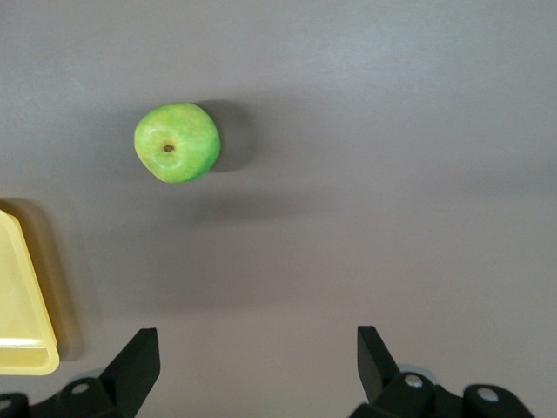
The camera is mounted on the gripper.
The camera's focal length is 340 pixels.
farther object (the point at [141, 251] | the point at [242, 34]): The point at [141, 251].
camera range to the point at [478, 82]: 34.3 centimeters.
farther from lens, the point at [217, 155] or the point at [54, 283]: The point at [54, 283].
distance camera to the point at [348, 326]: 46.3 centimeters.
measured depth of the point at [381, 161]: 37.9 centimeters.
